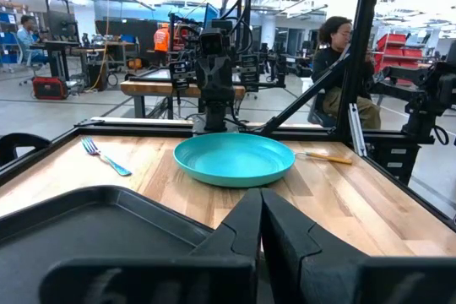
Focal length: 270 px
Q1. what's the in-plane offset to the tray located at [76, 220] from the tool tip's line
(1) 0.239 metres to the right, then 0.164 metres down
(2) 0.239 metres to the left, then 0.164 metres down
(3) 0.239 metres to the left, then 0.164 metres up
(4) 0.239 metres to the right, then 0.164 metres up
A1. 2

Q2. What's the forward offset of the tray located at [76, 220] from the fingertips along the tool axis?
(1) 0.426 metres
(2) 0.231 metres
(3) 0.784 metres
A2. 2

